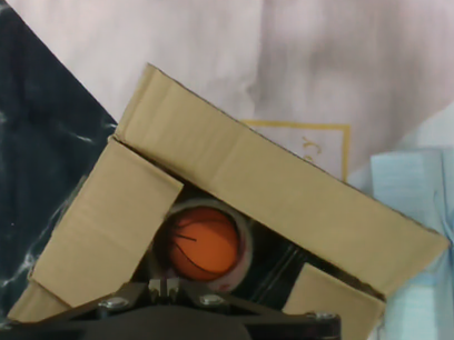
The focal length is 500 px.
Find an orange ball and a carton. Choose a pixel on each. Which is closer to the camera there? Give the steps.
Orange ball: pixel (205, 236), depth ≈ 40.4 cm
Carton: pixel (180, 145), depth ≈ 31.1 cm
Comparison: 31.1 < 40.4
Closer: carton
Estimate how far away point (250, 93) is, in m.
0.46
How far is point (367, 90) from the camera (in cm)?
45.6
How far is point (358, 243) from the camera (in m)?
0.30
